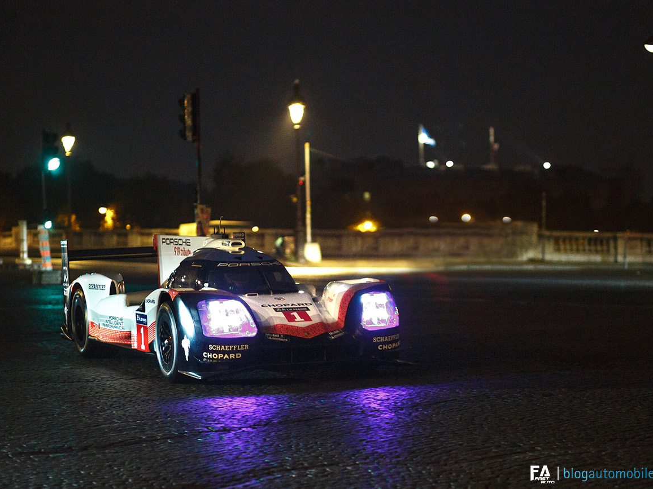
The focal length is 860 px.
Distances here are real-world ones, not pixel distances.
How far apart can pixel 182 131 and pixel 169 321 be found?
50.3 feet

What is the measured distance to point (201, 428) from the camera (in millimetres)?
6047

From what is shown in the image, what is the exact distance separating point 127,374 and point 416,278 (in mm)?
18853

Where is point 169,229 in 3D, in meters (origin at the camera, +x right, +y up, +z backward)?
(-8.02, 0.75, -43.54)

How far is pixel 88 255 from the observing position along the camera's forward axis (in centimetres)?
1069

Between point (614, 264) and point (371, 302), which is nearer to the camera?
point (371, 302)

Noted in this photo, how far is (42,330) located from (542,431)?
8.19 metres

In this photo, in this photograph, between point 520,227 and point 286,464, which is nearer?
point 286,464

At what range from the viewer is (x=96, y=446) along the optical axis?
553 cm

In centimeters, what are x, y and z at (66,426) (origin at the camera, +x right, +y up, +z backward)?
(-186, -131, -611)

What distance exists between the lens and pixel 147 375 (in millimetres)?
8382

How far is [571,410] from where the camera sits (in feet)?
21.8

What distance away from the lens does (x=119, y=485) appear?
4686 mm

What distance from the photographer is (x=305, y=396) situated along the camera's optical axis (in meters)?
7.30

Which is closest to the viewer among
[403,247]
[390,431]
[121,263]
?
[390,431]

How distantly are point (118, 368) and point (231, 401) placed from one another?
234 cm

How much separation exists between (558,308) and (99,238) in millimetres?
41225

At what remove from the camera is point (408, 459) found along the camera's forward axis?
206 inches

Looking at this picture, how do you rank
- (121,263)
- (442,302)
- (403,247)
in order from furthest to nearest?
1. (403,247)
2. (121,263)
3. (442,302)

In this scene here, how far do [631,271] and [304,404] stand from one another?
98.7 feet

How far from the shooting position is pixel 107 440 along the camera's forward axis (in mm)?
5700

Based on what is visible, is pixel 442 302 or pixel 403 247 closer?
pixel 442 302

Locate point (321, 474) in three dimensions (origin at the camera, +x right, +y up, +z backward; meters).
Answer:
(-0.03, -1.32, -4.91)
